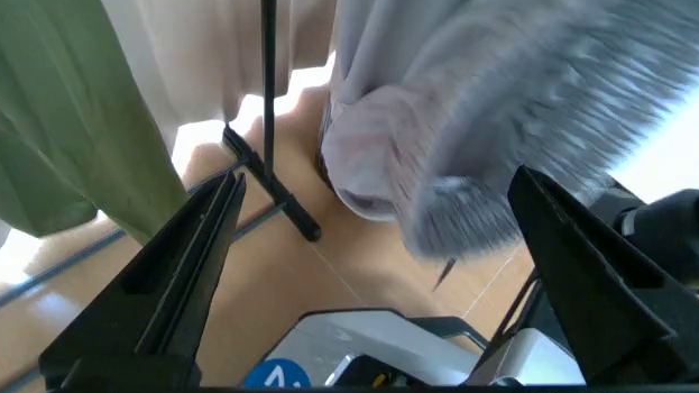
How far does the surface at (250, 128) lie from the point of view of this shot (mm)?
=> 1023 millimetres
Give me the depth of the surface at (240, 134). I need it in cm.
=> 100.9 centimetres
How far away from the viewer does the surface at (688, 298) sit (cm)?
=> 9.7 centimetres
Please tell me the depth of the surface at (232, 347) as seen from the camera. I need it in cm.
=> 78.6 centimetres
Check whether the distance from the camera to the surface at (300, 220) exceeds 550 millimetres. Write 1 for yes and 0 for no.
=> 1
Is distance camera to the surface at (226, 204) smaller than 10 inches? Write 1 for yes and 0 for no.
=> 1
